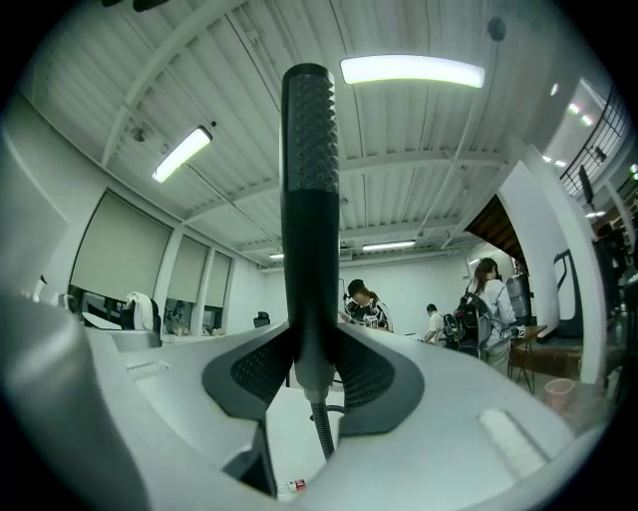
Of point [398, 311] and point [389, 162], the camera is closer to point [389, 162].
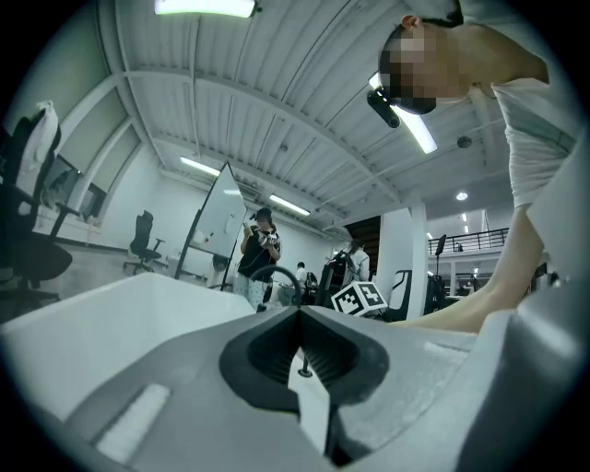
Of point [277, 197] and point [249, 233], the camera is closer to point [249, 233].
